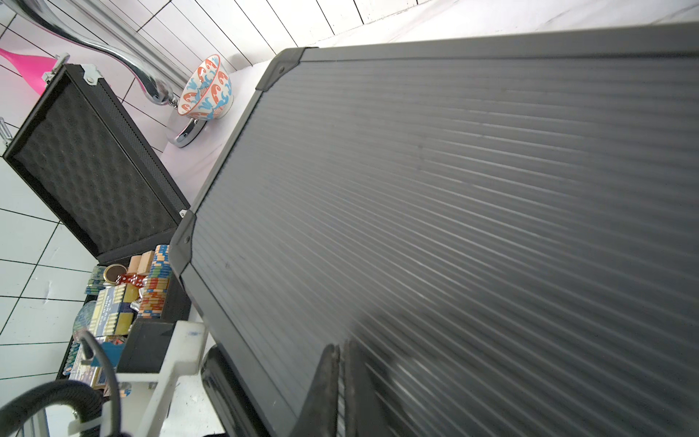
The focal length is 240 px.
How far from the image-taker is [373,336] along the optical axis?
0.105 m

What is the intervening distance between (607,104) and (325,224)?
0.120 meters

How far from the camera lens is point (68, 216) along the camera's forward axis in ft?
1.460

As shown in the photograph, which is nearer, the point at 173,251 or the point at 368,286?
the point at 368,286

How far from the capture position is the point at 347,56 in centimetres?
16.8

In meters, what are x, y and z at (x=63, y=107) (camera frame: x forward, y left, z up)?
(0.309, 0.355, 0.134)

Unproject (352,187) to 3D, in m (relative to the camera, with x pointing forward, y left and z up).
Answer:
(0.131, -0.005, 0.016)

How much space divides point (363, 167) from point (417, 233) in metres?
0.046

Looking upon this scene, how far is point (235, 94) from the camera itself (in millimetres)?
495

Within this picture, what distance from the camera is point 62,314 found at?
0.500m

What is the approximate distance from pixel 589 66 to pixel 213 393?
0.731 ft

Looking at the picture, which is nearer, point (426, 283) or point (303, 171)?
point (426, 283)

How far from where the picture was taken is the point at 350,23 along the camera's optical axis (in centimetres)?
36.3

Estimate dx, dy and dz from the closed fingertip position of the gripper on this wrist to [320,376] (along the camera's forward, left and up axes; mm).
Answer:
(-20, 8, 6)

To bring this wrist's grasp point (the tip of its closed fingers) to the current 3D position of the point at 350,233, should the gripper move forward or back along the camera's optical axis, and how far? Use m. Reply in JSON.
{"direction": "forward", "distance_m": 0.028}

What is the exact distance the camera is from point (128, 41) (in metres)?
0.514

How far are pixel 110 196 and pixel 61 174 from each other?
9.3 cm

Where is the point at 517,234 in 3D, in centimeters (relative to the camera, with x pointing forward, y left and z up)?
(8.9, -6.3, -0.5)

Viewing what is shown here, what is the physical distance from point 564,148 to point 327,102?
0.423ft

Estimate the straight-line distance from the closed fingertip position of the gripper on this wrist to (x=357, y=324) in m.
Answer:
0.017

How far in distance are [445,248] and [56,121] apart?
0.497 metres

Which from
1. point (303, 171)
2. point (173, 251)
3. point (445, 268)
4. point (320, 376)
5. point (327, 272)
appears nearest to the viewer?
point (320, 376)

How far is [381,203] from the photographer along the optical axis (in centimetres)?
12.0

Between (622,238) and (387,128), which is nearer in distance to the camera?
(622,238)

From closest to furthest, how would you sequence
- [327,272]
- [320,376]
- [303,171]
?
[320,376] < [327,272] < [303,171]

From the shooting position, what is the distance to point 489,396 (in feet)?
0.273

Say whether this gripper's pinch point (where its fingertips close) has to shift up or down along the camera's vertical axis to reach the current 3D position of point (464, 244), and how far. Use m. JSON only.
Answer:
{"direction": "up", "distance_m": 0.042}
